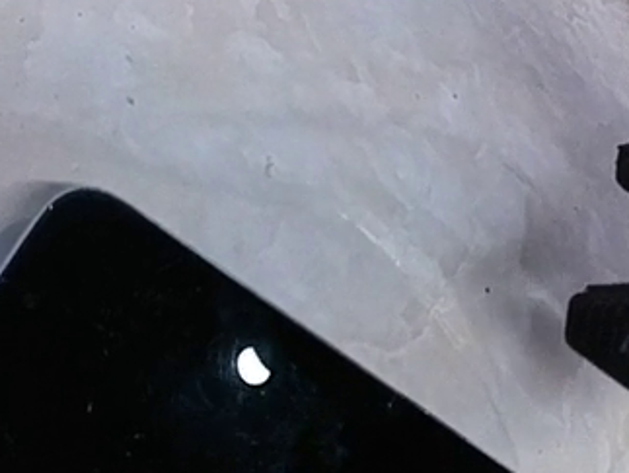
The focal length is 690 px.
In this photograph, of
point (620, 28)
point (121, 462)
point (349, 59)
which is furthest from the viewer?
point (620, 28)

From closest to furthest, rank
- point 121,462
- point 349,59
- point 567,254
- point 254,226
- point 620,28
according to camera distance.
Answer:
point 121,462
point 254,226
point 349,59
point 567,254
point 620,28

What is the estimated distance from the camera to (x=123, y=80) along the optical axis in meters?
0.15

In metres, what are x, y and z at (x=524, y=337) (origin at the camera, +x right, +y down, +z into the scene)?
(0.064, 0.030, 0.200)

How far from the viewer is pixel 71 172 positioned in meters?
0.14

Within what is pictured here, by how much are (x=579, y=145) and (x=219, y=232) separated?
0.634ft

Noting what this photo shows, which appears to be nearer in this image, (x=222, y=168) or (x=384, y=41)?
(x=222, y=168)

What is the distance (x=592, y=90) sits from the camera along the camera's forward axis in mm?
322

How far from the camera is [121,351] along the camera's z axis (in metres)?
0.12

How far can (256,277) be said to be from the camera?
152 mm

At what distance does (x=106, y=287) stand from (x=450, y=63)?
168 mm

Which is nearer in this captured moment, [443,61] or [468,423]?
[468,423]

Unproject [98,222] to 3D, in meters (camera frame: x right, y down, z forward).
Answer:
(-0.040, -0.003, 0.123)

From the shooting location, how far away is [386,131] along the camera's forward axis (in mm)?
202

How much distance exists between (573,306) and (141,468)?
10.6cm

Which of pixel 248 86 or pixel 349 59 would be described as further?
pixel 349 59

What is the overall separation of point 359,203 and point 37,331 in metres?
0.10

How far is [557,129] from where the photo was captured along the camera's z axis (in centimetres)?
27.6

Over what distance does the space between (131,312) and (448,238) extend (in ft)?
0.35

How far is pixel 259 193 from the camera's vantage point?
6.41 inches

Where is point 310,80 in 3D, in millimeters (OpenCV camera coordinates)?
(-1, -44, 192)

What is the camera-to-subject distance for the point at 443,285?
18.8 centimetres

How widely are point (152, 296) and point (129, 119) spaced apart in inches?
1.86
